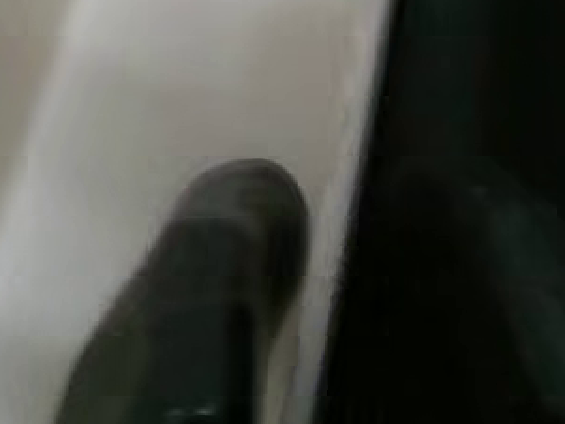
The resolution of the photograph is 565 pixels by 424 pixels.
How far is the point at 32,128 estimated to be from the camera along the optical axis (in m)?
0.144

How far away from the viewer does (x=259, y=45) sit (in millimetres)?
131

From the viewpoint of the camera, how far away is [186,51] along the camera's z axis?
0.468 ft

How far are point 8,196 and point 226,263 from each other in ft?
0.265

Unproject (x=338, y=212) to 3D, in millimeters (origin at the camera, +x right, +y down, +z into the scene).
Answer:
(6, 0, 85)

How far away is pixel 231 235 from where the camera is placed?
0.241ft

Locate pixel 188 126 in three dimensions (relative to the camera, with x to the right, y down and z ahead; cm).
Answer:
(-1.7, -1.5, 13.7)

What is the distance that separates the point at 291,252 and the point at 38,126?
0.083m

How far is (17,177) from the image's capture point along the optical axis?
14.0 cm

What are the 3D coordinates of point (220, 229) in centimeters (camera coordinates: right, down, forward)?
(-0.6, 0.2, 7.4)

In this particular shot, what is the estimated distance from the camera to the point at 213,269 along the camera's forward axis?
0.231ft

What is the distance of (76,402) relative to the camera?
0.236ft

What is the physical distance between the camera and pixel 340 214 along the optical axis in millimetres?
83

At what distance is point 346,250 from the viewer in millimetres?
87
